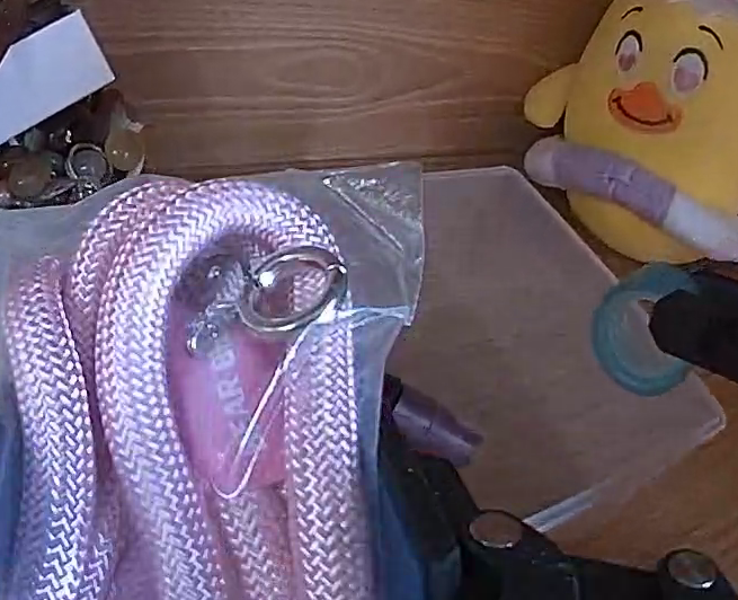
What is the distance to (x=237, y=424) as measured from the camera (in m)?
0.108

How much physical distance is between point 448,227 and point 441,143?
0.496 feet

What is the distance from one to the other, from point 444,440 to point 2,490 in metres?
0.200

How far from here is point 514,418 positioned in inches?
12.53

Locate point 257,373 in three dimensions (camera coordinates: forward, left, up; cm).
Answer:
(11.2, 1.8, -1.2)

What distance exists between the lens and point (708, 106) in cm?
35.6

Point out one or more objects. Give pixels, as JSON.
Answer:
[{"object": "slippery bagged pink rope", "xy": [187, 506]}]

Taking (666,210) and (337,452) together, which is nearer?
(337,452)

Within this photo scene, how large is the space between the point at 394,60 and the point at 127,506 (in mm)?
356

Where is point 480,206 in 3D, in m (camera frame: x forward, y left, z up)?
(0.334, -0.055, 0.044)

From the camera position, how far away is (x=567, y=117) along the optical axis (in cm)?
44.6

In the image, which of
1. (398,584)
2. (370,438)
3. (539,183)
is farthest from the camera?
(539,183)

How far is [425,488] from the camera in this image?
9.4 centimetres

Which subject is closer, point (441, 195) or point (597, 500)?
point (597, 500)

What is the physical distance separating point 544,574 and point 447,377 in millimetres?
249

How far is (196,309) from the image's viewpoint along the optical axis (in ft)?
0.376

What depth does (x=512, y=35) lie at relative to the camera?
1.417ft

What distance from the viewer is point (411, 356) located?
1.071 feet
